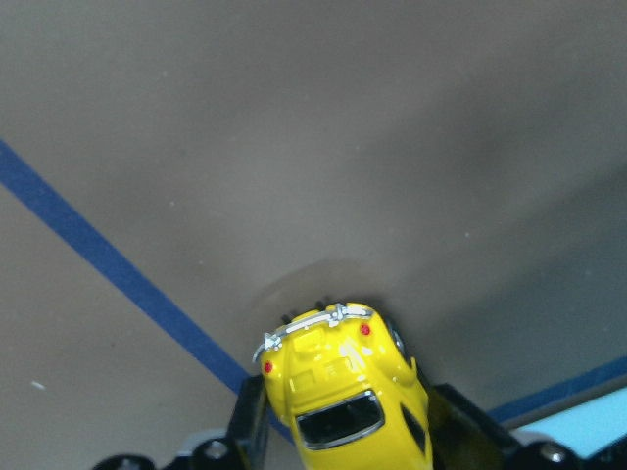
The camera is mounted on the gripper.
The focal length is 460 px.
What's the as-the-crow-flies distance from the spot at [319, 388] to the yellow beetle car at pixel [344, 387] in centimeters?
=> 0.7 centimetres
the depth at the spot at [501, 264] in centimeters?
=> 14.1 centimetres
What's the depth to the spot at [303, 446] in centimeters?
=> 12.7 centimetres
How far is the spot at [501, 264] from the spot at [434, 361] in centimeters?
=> 4.4 centimetres
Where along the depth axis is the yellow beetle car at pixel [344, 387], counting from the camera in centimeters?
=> 12.5 centimetres
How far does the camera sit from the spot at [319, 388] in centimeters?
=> 12.6 centimetres
